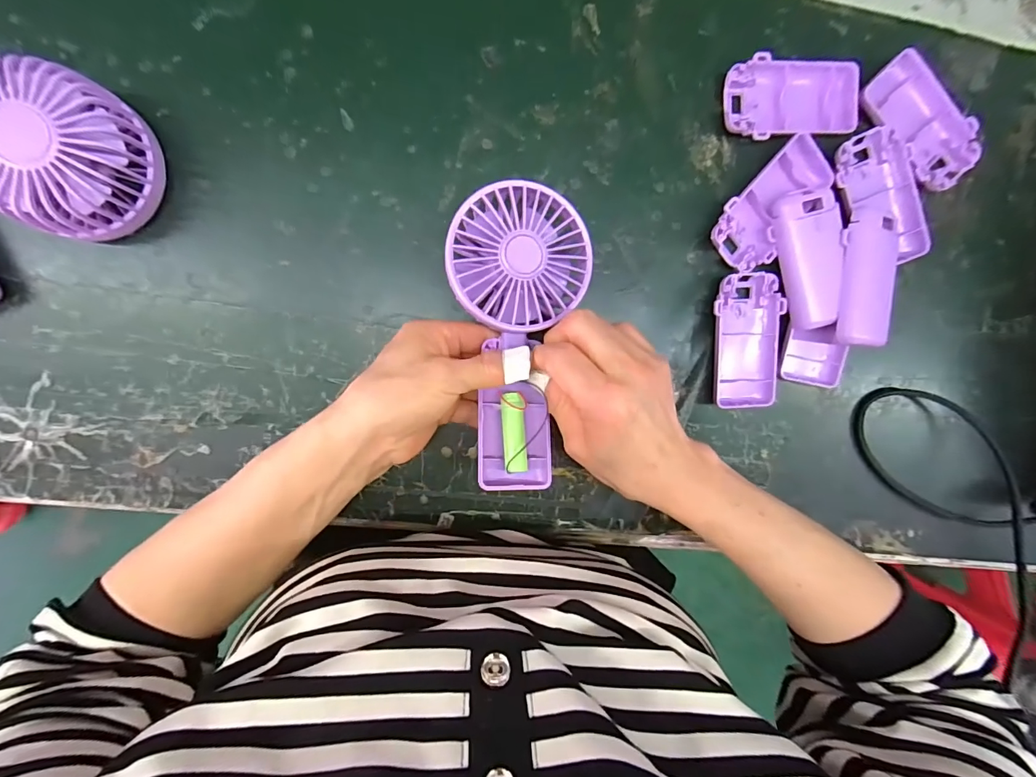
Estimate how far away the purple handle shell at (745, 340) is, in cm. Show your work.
Edges: (751, 272), (751, 408)
Real size ≈ 9.8 cm
Size in the image = 408 - 272 = 136 px
Focal length ≈ 440 px
Depth = focal length * real size / size in the image = 440 * 9.8 / 136 = 31.7 cm
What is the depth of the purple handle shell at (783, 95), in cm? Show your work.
Edges: (722, 95), (859, 95)
Real size ≈ 9.2 cm
Size in the image = 859 - 722 = 137 px
Depth = focal length * real size / size in the image = 440 * 9.2 / 137 = 29.5 cm
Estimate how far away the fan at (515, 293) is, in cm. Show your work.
Edges: (517, 180), (517, 490)
Real size ≈ 18.7 cm
Size in the image = 490 - 180 = 310 px
Depth = focal length * real size / size in the image = 440 * 18.7 / 310 = 26.5 cm
